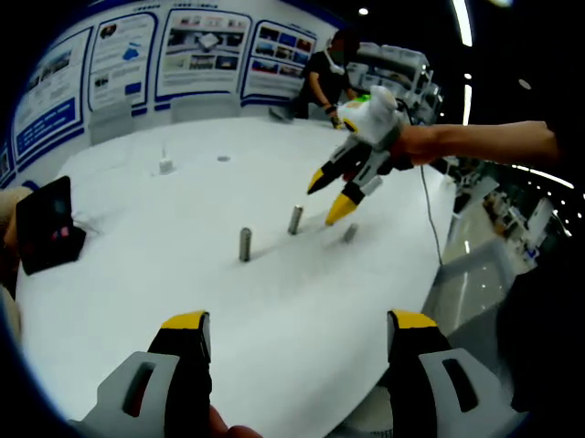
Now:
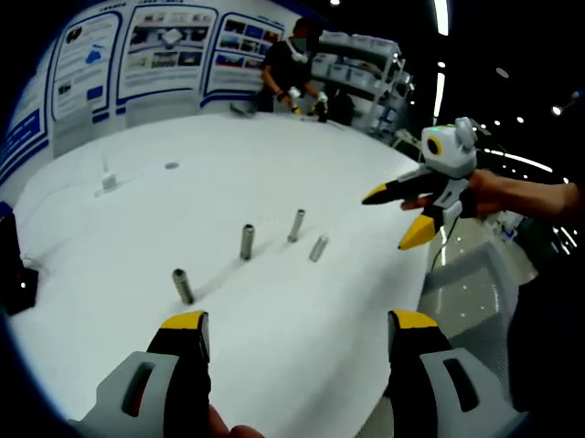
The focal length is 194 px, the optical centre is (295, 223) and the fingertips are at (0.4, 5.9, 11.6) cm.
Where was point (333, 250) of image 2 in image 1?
[361, 236]
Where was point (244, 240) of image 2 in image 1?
[293, 219]
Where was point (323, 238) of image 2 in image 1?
[353, 226]
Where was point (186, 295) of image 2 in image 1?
[245, 252]
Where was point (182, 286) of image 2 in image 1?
[245, 243]
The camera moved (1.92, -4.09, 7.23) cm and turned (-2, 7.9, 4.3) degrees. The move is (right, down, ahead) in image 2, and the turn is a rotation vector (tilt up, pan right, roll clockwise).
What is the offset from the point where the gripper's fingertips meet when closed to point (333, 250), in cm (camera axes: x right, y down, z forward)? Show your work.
Match in image 1: (361, 236)
Lens distortion: small
Corrected for the turn = (361, 236) rotated by (2, -7.9, -4.3) degrees = (333, 225)
Disparity in y = 225 - 250 = -25 px
Pixels from centre = 225 - 223 = 2 px
Depth = (focal length · move down - pixels from centre · move ahead) / disparity = (194 · (-4.09) - 2 · 7.23) / (-25) = (-793.46 - 14.46) / (-25) = -807.92 / (-25) = 32.3 cm
Right of the camera ≈ 6.5 cm
Down from the camera ≈ 4.5 cm
From the fingertips = (right, down, depth) - fingertips = (6.5, 4.5, 32.3) - (0.4, 5.9, 11.6) = (6.1, -1.4, 20.7) cm
Would closing now pinch that exact spot? no
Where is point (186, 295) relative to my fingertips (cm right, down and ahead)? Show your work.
Match in image 1: (245, 252)
Lens distortion: too large to triangulate
Estimated depth ≈ 17.7 cm
Right of the camera ≈ -11.8 cm
Down from the camera ≈ 7.8 cm
From the fingertips = (right, down, depth) - fingertips = (-11.8, 7.8, 17.7) - (0.4, 5.9, 11.6) = (-12.2, 1.9, 6.1) cm
Would closing now pinch that exact spot? no
